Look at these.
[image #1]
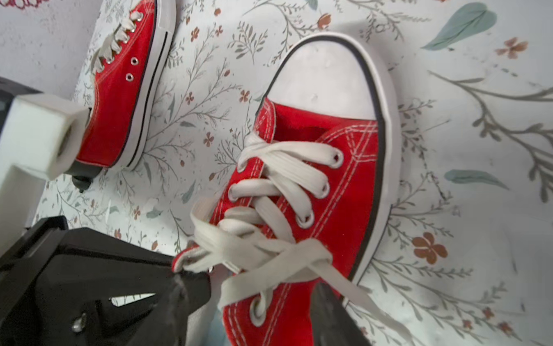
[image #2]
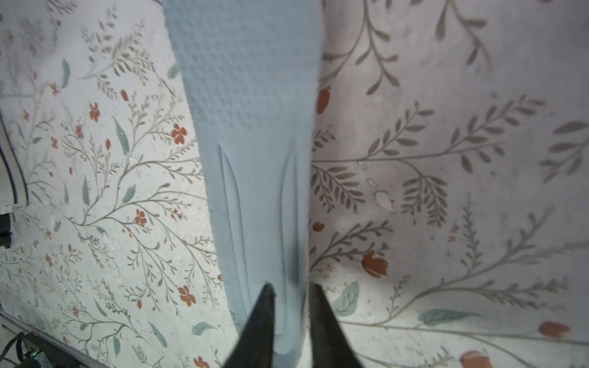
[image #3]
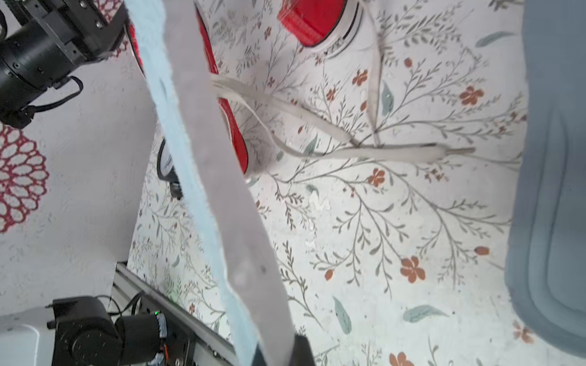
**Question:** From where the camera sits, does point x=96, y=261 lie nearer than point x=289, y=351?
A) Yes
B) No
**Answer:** B

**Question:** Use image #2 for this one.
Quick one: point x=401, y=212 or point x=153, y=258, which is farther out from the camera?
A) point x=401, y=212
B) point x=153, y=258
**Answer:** B

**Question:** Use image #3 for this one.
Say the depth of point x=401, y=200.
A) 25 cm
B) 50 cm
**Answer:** A

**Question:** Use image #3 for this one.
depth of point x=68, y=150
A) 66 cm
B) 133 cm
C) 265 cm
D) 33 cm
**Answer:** A

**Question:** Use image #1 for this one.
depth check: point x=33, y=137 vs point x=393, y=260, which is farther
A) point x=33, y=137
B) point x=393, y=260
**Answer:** B

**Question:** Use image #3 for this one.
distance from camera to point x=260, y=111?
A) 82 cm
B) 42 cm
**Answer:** B

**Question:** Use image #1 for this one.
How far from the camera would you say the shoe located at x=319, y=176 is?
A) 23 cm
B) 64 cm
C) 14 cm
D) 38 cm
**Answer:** C

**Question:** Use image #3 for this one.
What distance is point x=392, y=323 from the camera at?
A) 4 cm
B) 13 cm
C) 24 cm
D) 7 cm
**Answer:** C

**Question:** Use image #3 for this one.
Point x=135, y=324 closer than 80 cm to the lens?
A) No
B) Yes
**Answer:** B

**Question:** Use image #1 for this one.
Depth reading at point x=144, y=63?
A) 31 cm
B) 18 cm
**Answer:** A

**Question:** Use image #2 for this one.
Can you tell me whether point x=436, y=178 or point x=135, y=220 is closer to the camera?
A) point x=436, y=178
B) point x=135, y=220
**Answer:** A

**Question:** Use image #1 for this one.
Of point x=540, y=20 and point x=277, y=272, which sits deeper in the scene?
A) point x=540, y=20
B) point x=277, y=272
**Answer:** A

